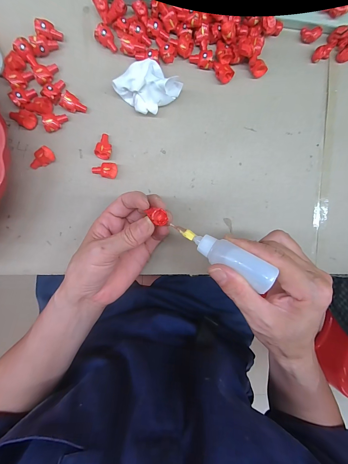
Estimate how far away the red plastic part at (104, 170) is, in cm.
26.1
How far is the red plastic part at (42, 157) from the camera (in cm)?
25.5
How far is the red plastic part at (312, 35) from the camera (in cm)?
27.0
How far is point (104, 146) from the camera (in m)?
0.253
